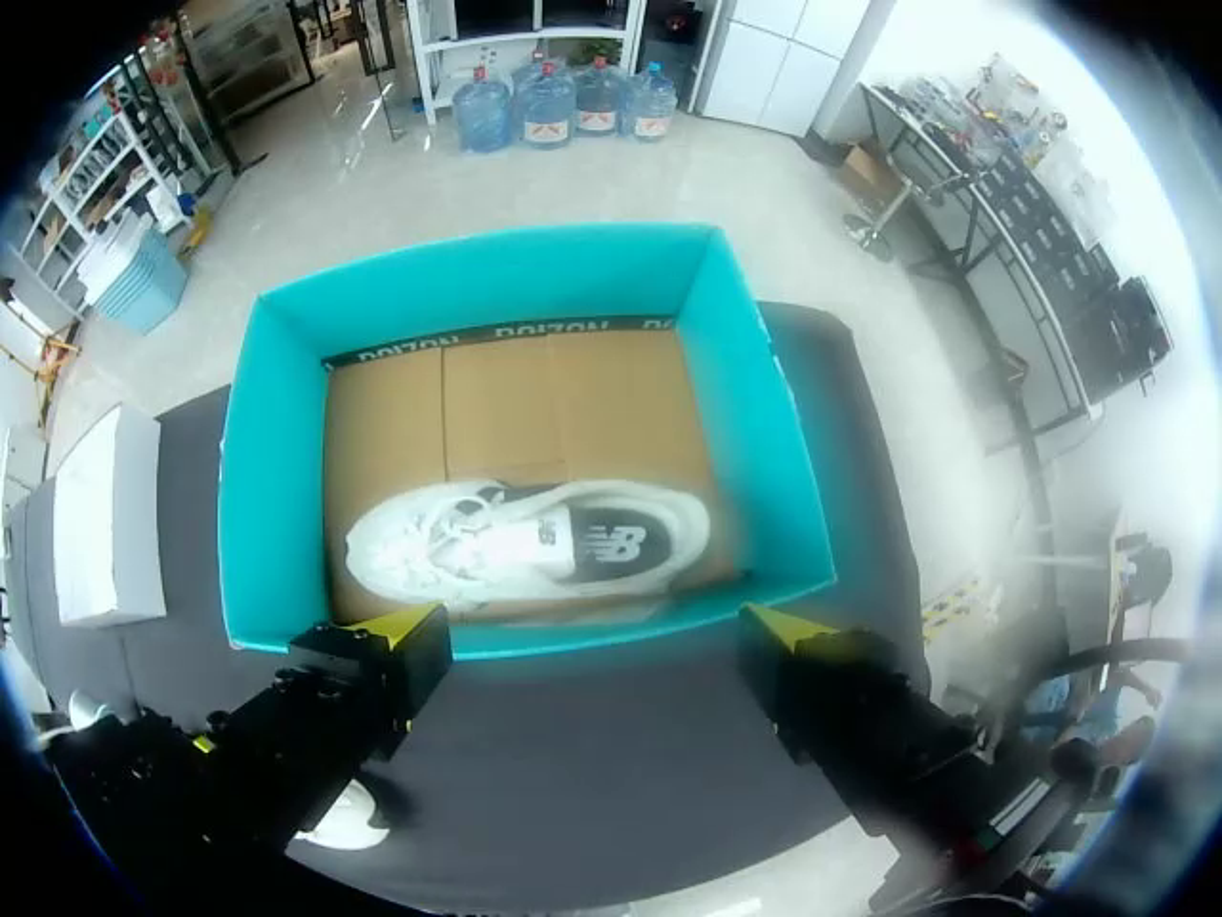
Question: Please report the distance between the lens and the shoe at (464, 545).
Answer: 25.6 centimeters

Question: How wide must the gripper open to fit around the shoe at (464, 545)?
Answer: 7.6 centimeters

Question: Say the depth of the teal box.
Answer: 33.6 centimeters

